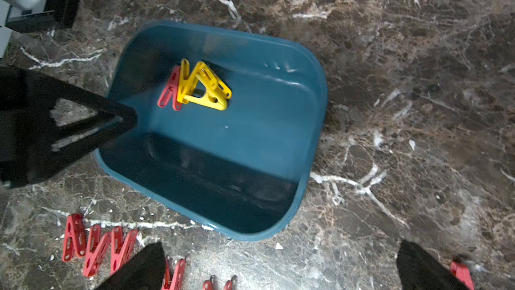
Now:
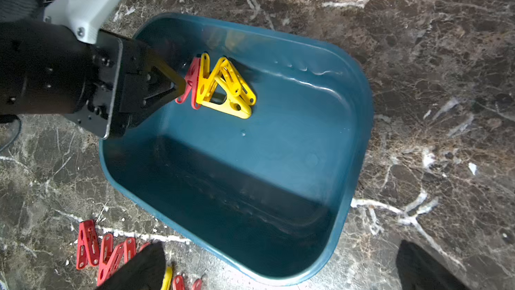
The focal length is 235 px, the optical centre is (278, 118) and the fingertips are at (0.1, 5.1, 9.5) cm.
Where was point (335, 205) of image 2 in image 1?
[297, 177]
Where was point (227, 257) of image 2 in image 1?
[209, 222]
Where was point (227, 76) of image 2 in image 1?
[205, 76]
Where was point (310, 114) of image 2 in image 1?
[280, 105]
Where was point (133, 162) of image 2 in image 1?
[123, 152]
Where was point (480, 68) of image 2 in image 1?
[416, 65]
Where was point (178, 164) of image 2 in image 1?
[165, 156]
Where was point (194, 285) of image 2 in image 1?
[178, 265]
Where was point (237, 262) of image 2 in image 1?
[218, 225]
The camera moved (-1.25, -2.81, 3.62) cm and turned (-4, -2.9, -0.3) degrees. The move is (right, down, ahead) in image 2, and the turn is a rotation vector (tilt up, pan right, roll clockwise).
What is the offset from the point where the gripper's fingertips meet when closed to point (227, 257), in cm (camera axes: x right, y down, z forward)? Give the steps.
Match in image 1: (209, 222)
Lens distortion: small
Without the rotation = (209, 222) rotated by (4, 2.9, 0.3) degrees = (223, 201)
Shift in y = 201 - 257 = -56 px
Pixels from centre = 201 - 118 = 83 px
Depth = (focal length × move down - pixels from centre × move ahead) / shift = (235 × (-2.81) - 83 × 3.62) / (-56) = (-660.35 - 300.46) / (-56) = -960.81 / (-56) = 17.2 cm
Right of the camera ≈ -3.7 cm
Down from the camera ≈ 9.5 cm
Offset = (right, down, depth) - fingertips = (-3.7, 9.5, 17.2) - (0.1, 5.1, 9.5) = (-3.8, 4.4, 7.7) cm
Is that point where the fingertips would close? no
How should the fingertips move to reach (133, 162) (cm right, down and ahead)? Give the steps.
Match in image 1: (123, 152)
Lens distortion: small
Without the rotation = (123, 152) rotated by (4, 2.9, 0.3) degrees = (140, 134)
Shift in y = 134 - 162 = -28 px
Pixels from centre = 134 - 118 = 16 px
Depth = (focal length × move down - pixels from centre × move ahead) / shift = (235 × (-2.81) - 16 × 3.62) / (-28) = (-660.35 - 57.92) / (-28) = -718.27 / (-28) = 25.7 cm
Right of the camera ≈ -15.9 cm
Down from the camera ≈ 4.4 cm
Offset = (right, down, depth) - fingertips = (-15.9, 4.4, 25.7) - (0.1, 5.1, 9.5) = (-16.0, -0.7, 16.2) cm
Is that point where the fingertips would close? no
